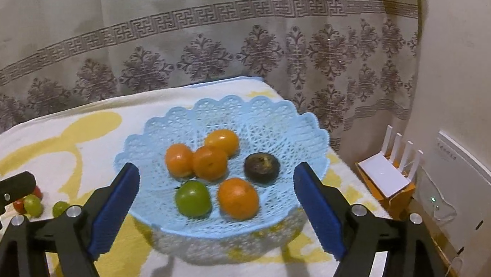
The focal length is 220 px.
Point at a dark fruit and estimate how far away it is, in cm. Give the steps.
Pixel: (261, 167)
Edges: (244, 169), (280, 169)
Size in the image = 280 − 244 = 36 px
Physical size ≈ 3.8 cm
Distance from the camera = focal length × physical size ÷ size in the image = 220 × 3.8 ÷ 36 = 23.2 cm
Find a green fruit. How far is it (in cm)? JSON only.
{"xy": [192, 198], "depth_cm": 18.7}
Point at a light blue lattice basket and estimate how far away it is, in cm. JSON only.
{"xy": [296, 130], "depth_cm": 24.3}
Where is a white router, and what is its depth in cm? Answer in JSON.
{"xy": [386, 170], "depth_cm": 68.0}
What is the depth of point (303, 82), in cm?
50.6
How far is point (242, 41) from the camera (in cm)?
55.6
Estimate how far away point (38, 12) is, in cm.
41.6
